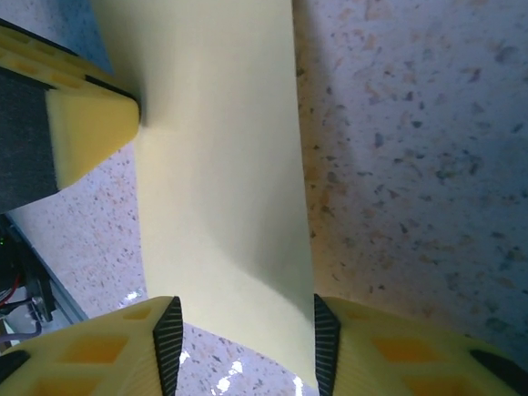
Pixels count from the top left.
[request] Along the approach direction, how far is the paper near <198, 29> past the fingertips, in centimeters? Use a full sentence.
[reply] Projected onto the approach axis, the distance from the fingertips to the paper near <198, 29> comes to 5.2 centimeters.
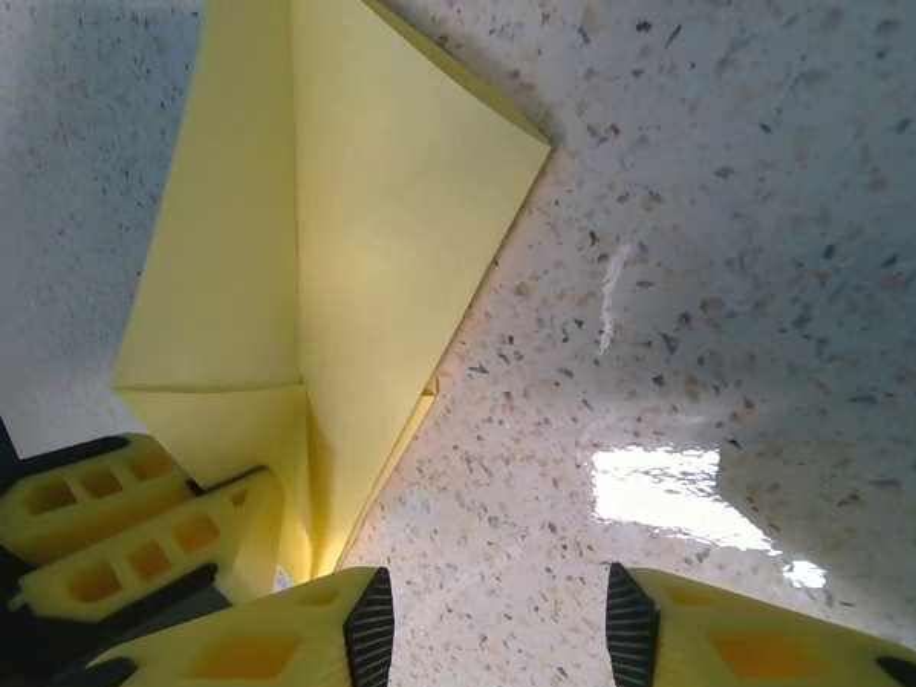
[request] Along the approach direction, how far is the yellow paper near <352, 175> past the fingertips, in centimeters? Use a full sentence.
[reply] Projected onto the approach axis, the distance from the fingertips to the yellow paper near <352, 175> comes to 6.6 centimeters.
